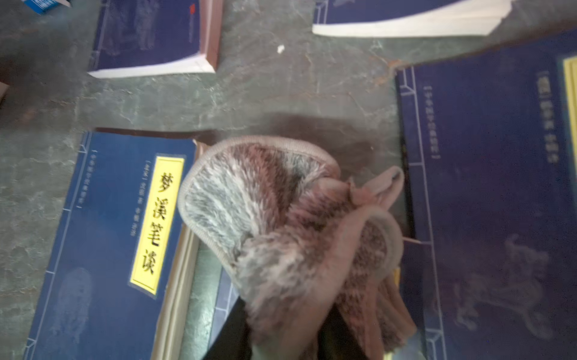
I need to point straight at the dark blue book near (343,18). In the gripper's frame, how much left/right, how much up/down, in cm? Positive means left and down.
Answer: (-4.5, -12.2)
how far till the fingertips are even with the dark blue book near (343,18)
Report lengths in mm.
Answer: 135
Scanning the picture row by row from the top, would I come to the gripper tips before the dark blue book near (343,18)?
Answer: no
